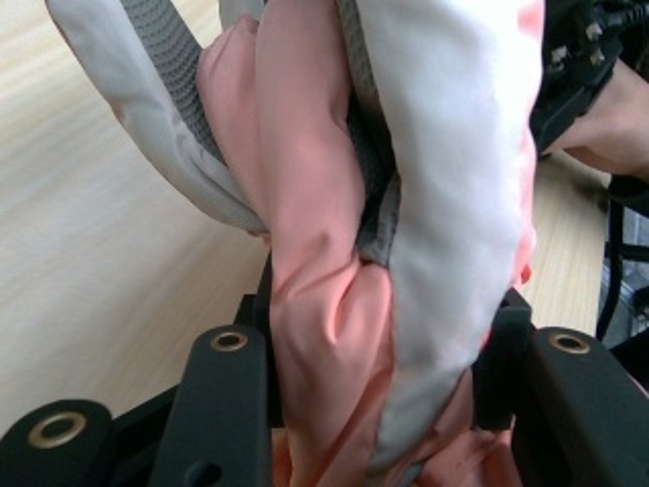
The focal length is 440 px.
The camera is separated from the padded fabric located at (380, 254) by 0.07 meters.
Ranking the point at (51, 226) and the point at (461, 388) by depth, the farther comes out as the point at (51, 226).
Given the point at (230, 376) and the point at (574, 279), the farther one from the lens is the point at (574, 279).
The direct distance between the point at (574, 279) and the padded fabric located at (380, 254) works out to 0.29 meters.
